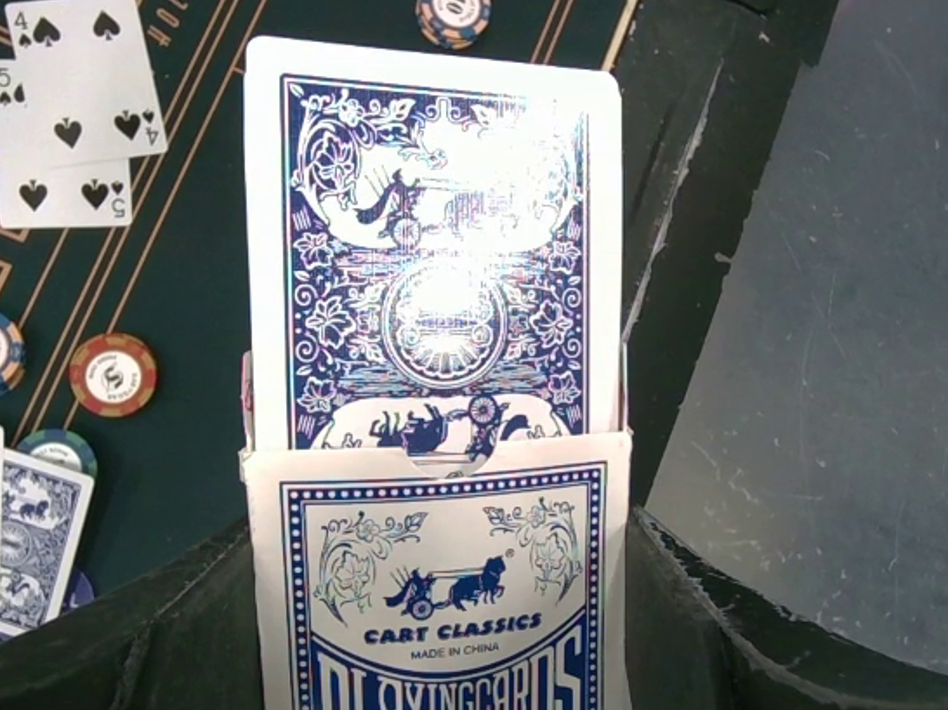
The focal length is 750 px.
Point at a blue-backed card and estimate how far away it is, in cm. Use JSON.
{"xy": [433, 162], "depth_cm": 12.2}
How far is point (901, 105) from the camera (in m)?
0.49
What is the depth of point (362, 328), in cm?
12.0
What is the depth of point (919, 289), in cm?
48.7
